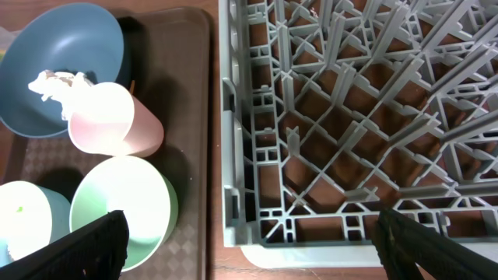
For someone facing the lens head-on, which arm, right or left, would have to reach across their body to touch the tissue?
left
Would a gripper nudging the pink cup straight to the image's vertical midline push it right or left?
right
